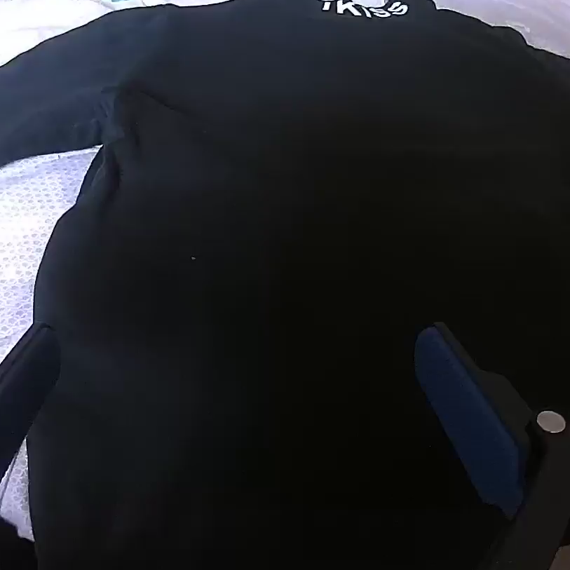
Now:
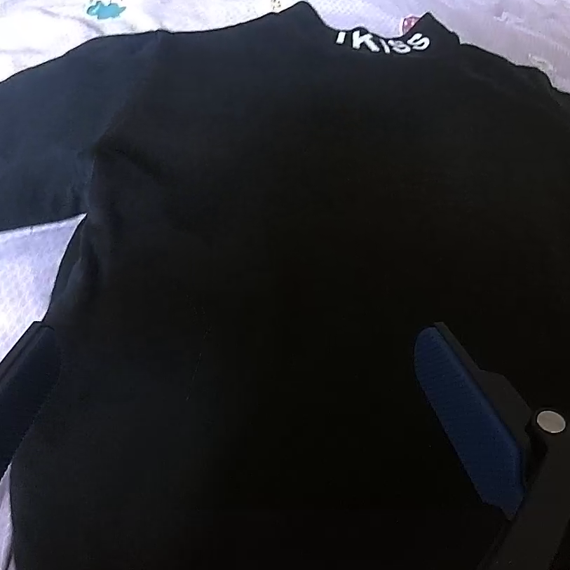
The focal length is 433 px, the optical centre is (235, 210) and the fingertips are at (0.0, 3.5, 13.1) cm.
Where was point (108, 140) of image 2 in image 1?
[127, 83]
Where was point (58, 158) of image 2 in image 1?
[84, 97]
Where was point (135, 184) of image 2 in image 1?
[152, 109]
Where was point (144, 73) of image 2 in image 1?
[155, 36]
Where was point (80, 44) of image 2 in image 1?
[99, 17]
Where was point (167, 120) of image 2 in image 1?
[177, 69]
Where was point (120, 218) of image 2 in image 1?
[139, 135]
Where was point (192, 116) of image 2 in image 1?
[198, 65]
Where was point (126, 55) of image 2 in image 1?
[140, 23]
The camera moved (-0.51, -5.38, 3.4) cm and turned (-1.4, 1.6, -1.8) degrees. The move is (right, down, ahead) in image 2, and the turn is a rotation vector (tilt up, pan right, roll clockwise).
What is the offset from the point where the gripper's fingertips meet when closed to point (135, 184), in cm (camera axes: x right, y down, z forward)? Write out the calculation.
Match in image 1: (152, 109)
Lens distortion: small
With the camera's turn undone = (152, 109) rotated by (1.4, -1.6, 1.8) degrees = (142, 94)
Disparity in y = 94 - 184 = -90 px
Pixels from centre = 94 - 210 = -116 px
Depth = (focal length × move down - pixels from centre × move ahead) / disparity = (433 × (-5.38) - (-116) × 3.4) / (-90) = (-2329.54 - (-394.4)) / (-90) = -1935.14 / (-90) = 21.5 cm
Right of the camera = (x - centre x) × depth / focal length = (135 - 235) × 21.5 / 433 = -5.0 cm
Down from the camera = (y - centre y) × depth / focal length = (184 - 210) × 21.5 / 433 = -1.3 cm
Offset = (right, down, depth) - fingertips = (-5.0, -1.3, 21.5) - (0.0, 3.5, 13.1) = (-5.0, -4.8, 8.4) cm
Between the fingers? no
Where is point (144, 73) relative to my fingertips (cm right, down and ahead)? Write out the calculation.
Match in image 1: (155, 36)
Lens distortion: too large to triangulate
Estimated depth ≈ 27.9 cm
Right of the camera ≈ -6.2 cm
Down from the camera ≈ -9.3 cm
Offset = (right, down, depth) - fingertips = (-6.2, -9.3, 27.9) - (0.0, 3.5, 13.1) = (-6.2, -12.8, 14.8) cm
Between the fingers? no
